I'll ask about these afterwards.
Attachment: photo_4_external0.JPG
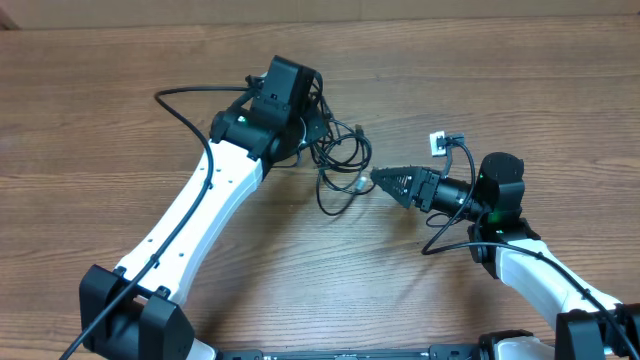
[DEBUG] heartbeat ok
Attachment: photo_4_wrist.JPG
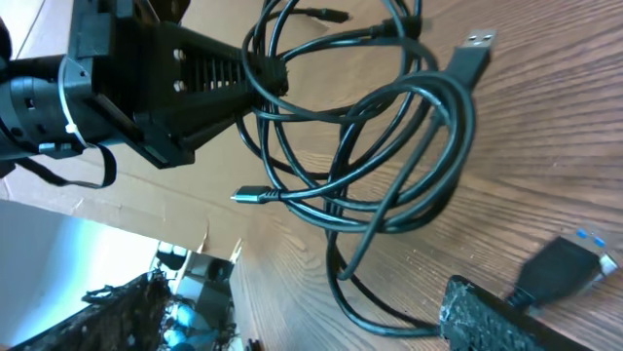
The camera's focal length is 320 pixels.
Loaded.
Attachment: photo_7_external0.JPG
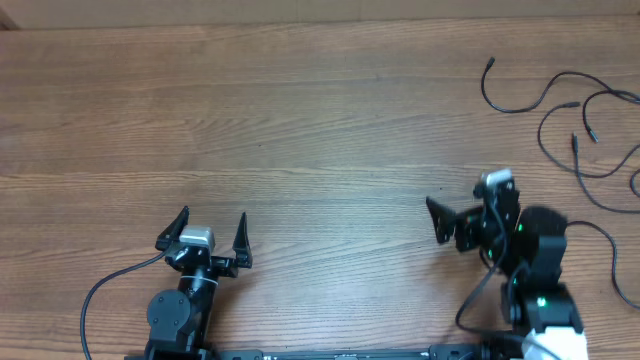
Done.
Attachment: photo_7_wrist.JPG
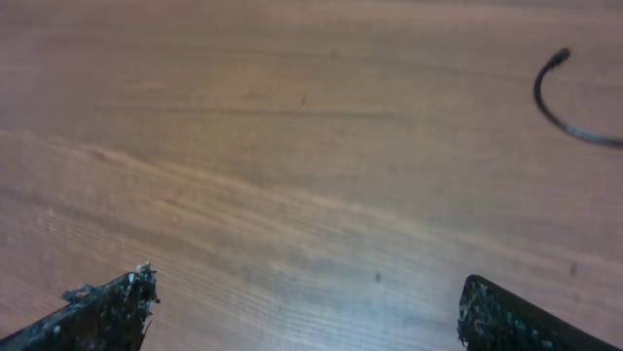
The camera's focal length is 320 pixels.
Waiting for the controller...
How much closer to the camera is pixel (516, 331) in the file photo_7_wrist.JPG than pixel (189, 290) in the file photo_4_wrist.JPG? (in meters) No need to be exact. 3.36 m
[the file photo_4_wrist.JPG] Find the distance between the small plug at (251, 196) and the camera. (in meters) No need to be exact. 0.18 m
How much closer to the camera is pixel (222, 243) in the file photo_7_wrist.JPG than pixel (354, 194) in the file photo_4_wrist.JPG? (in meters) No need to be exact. 0.18 m
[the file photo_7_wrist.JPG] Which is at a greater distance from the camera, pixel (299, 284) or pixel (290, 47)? pixel (290, 47)
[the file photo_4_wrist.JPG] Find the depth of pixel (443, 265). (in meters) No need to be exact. 0.27 m
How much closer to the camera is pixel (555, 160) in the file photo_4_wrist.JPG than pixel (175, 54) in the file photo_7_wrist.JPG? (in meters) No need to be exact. 0.25 m
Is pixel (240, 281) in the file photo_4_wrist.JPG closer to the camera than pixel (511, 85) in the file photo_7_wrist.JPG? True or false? false
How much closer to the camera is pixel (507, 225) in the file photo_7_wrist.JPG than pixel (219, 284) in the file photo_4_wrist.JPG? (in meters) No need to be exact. 3.19 m
